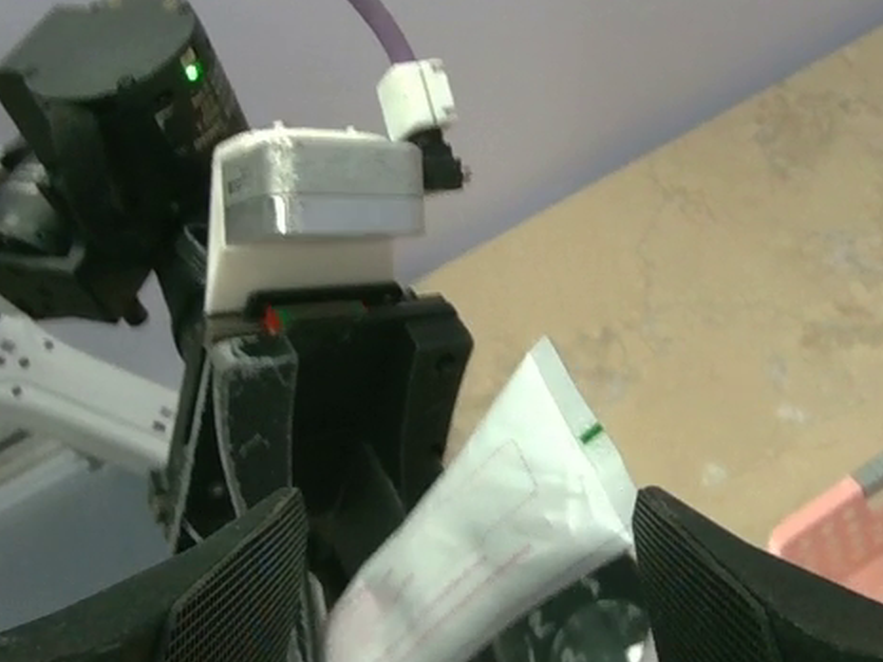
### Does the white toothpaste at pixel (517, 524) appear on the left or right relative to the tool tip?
Right.

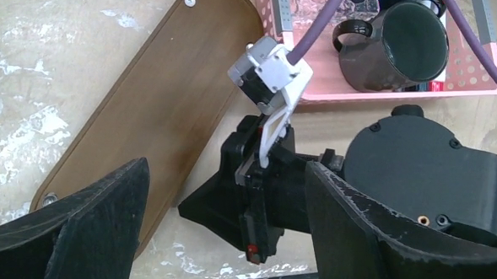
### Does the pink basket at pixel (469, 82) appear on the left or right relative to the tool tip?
Right.

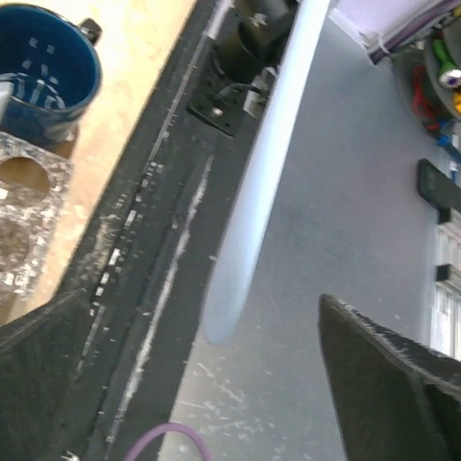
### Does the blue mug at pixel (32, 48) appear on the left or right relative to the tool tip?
Left.

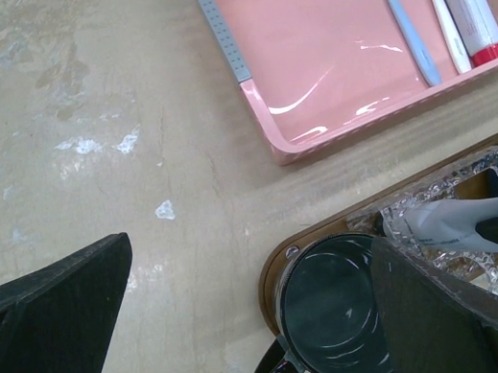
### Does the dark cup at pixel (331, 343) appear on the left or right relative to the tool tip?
Right.

